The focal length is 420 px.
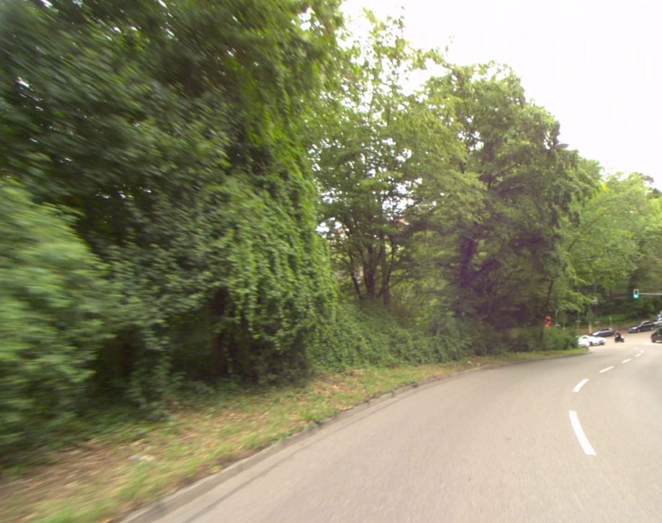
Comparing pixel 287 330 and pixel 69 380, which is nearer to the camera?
pixel 69 380

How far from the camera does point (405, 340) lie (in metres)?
14.8

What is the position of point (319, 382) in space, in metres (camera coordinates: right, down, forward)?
(-0.23, 2.84, 9.90)

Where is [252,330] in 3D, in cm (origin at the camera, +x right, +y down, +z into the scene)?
(-131, 125, 787)

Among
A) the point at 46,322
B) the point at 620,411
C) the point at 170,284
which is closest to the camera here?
the point at 46,322

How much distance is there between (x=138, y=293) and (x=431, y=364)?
1123 centimetres

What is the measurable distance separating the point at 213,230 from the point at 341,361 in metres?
5.61

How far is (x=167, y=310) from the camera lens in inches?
234

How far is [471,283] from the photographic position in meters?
22.1

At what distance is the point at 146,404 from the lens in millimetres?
6022

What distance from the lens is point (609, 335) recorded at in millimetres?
57809

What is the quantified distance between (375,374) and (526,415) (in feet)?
17.4

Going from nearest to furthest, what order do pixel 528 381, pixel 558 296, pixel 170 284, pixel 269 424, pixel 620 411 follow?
pixel 170 284 < pixel 269 424 < pixel 620 411 < pixel 528 381 < pixel 558 296

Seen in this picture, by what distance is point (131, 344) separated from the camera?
6322 mm

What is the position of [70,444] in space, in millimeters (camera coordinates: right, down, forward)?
(-2776, 2055, 5169)

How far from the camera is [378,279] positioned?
17.8m

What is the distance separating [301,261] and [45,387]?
4749 mm

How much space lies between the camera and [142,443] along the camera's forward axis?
216 inches

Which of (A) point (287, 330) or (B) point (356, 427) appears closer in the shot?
(B) point (356, 427)

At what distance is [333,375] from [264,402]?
300 cm

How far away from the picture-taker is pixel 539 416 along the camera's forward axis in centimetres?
703

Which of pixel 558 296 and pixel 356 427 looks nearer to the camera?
pixel 356 427

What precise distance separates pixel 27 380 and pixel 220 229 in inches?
119
